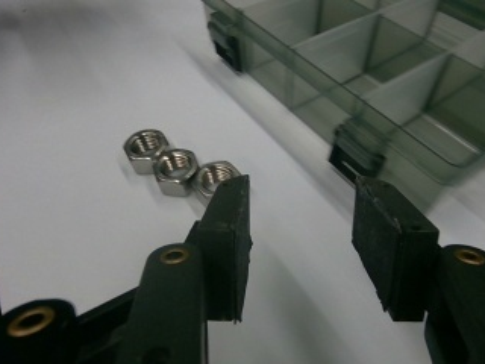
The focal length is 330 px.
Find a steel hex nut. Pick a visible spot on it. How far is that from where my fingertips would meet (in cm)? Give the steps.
Where the fingertips would meet: at (301, 200), depth: about 11.2 cm
Steel hex nut: at (219, 170), depth: about 16.2 cm
Ahead = object depth - fingertip depth = 16.2 - 11.2 = 5.0 cm
Right of the fingertips: about -3.6 cm
Down from the fingertips: about -1.2 cm
Straight-line distance = sqrt(ahead^2 + right^2 + down^2) = sqrt(5.0^2 + (-3.6)^2 + (-1.2)^2) = 6.3 cm
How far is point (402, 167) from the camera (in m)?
0.138
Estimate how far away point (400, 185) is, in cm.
14.7
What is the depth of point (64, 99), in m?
0.204
